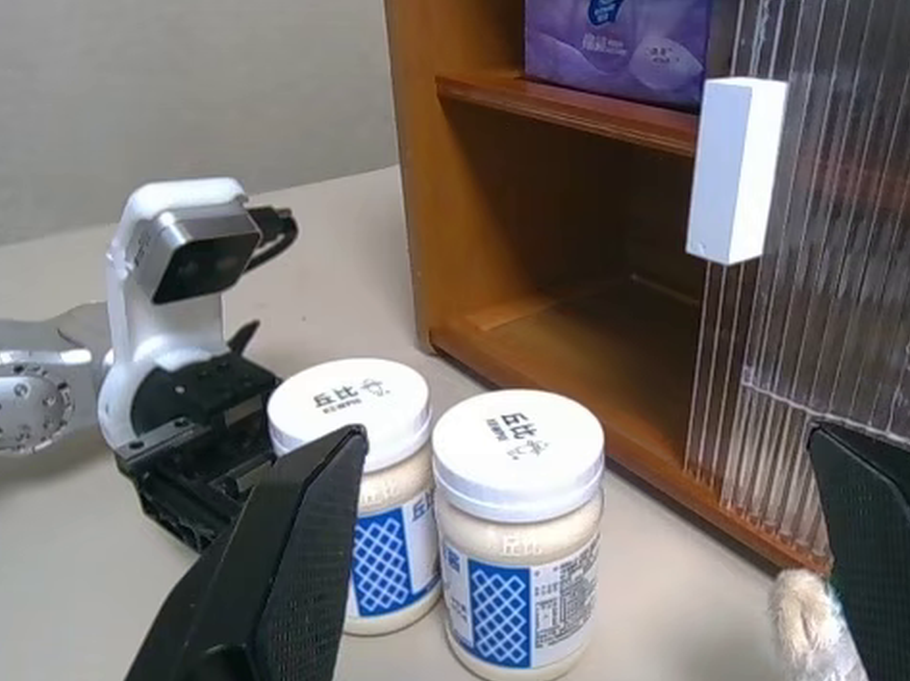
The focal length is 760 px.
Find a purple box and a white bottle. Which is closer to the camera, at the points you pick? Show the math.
Purple box: at (624, 22), depth ≈ 31.2 cm
White bottle: at (518, 454), depth ≈ 23.0 cm
Comparison: 23.0 < 31.2
Closer to the camera: white bottle
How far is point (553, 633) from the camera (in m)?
0.247
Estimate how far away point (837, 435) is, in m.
0.101
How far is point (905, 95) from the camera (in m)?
0.205
